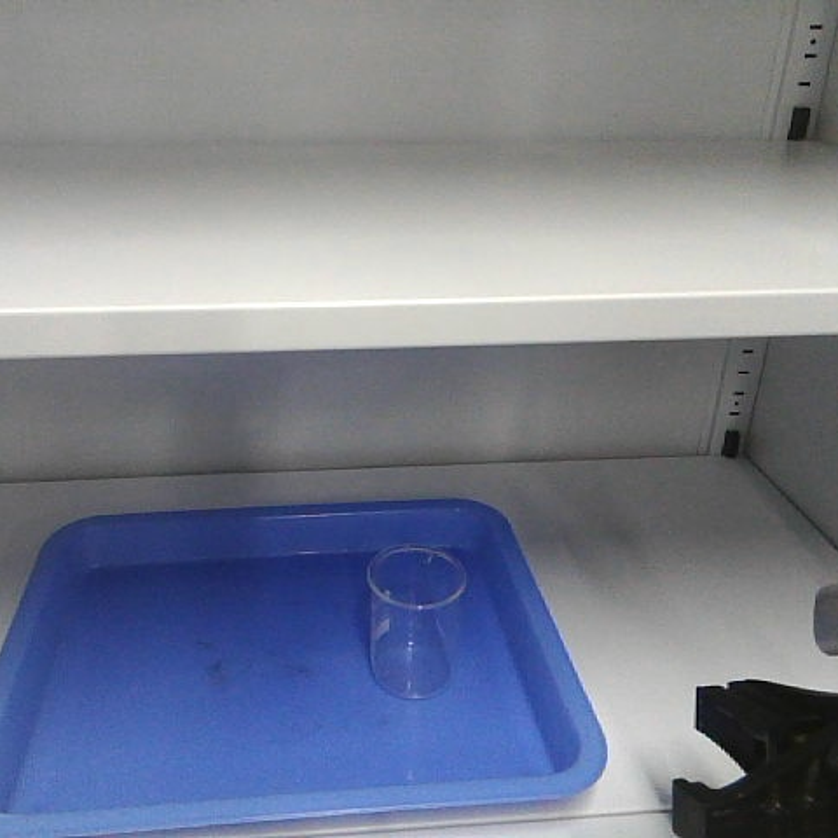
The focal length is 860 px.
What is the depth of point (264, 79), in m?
0.629
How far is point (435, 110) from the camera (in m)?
0.648
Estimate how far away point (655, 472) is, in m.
0.759
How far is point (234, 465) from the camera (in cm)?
76.1
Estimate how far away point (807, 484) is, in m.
0.688
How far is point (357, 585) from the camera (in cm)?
60.8
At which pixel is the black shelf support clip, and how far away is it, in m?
(802, 117), 0.658 m
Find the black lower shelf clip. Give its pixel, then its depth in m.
(732, 437), 0.780 m
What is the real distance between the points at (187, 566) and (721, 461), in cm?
48.1
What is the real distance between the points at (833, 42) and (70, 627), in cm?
67.8
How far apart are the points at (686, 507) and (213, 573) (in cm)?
39.0
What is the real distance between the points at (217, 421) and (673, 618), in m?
0.395
